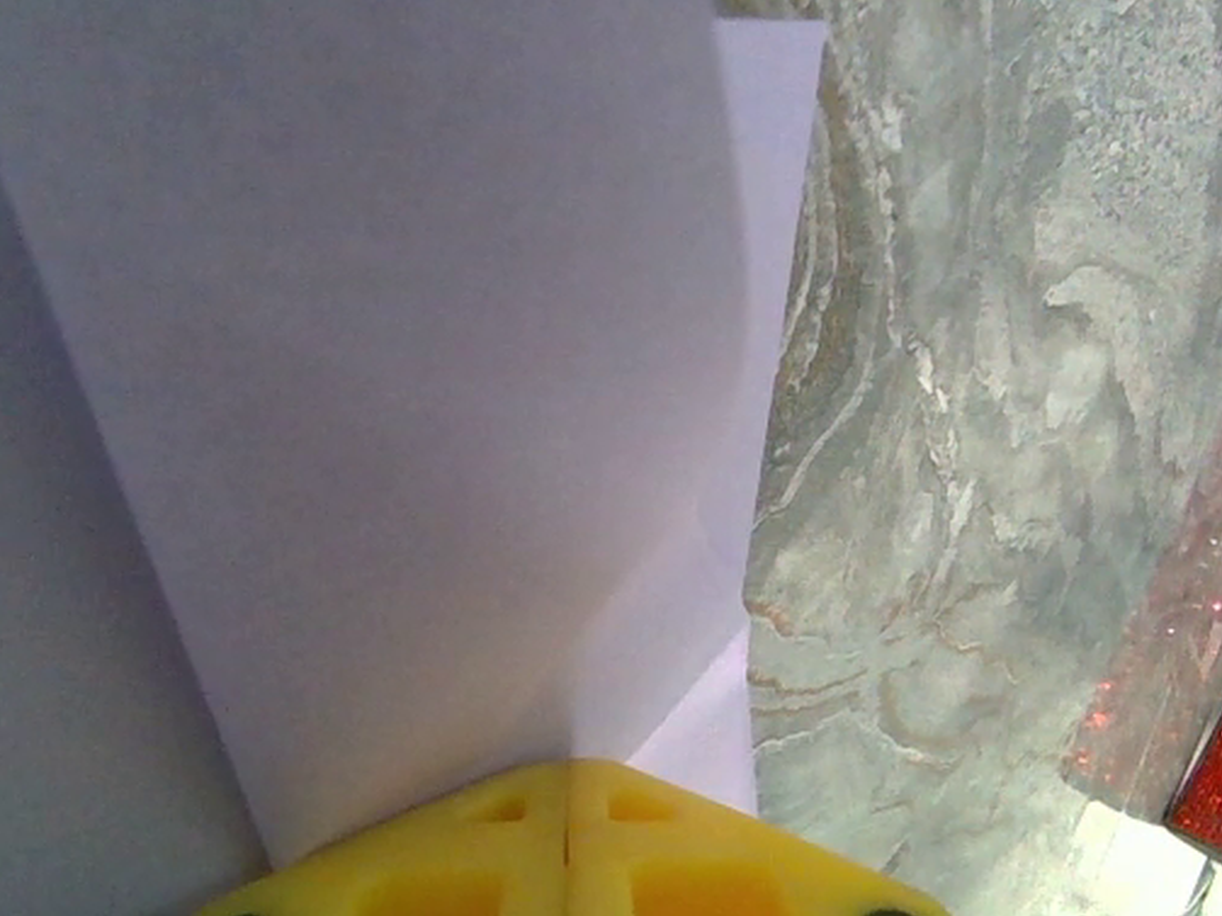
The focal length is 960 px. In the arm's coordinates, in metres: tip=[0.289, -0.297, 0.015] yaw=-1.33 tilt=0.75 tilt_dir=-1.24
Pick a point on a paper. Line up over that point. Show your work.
Paper: pixel (372, 185)
Going straight down, the gripper lands at: (549, 808)
Error right in the image ≈ -0.016 m
Error up in the image ≈ 0.061 m
Image right, in the arm's axes = (cos(yaw), sin(yaw)) = (cos(-1.33), sin(-1.33)) = (0.238, -0.971)
Image up, in the arm's axes = (-sin(yaw), cos(yaw)) = (0.971, 0.238)
Move = error right * image right + error up * image up = -0.016 * (0.238, -0.971) + 0.061 * (0.971, 0.238) = (0.055, 0.030) m
New position = tip + move = (0.289, -0.297) + (0.055, 0.030) = (0.344, -0.267) m
Distance to move = sqrt(0.055^2 + 0.030^2) = 0.063 m
Lined up before moving (within 0.02 m)? 0.063 >= 0.02, so no
